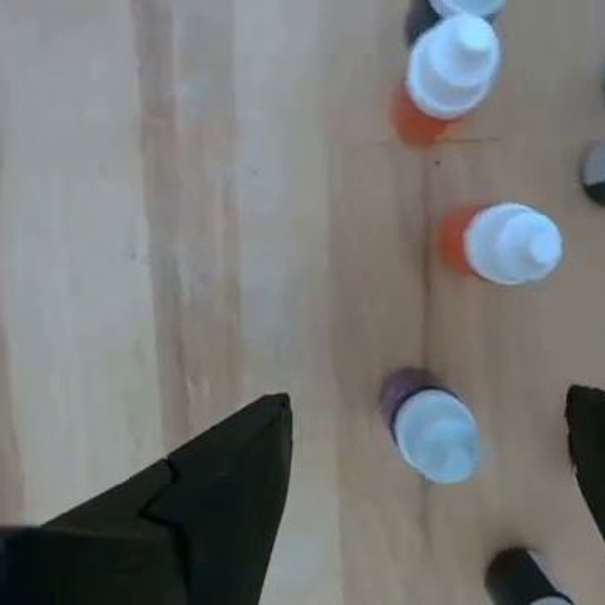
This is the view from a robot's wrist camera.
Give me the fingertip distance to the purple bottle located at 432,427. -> Roughly 0.8 centimetres
